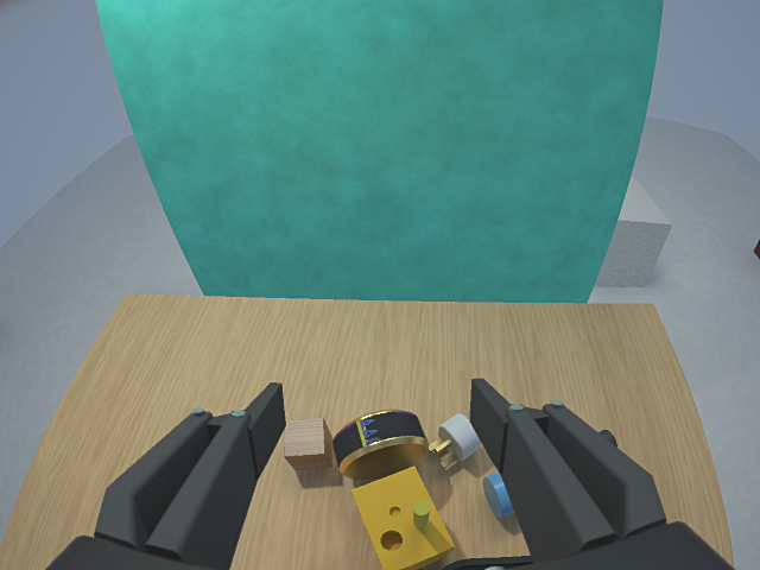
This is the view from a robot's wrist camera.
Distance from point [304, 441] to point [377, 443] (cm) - 8.9cm
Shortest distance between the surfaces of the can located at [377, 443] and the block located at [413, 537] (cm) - 2.2cm
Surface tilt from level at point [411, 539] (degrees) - 0 deg
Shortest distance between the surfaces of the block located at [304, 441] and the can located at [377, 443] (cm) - 0.9cm
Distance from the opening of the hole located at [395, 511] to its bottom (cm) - 0.4cm
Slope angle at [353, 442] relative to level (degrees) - 32 deg
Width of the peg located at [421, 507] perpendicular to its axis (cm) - 1.1cm
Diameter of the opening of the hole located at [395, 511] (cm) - 0.9cm
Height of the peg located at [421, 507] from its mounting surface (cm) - 4.8cm
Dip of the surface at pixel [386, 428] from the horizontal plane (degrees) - 11 deg
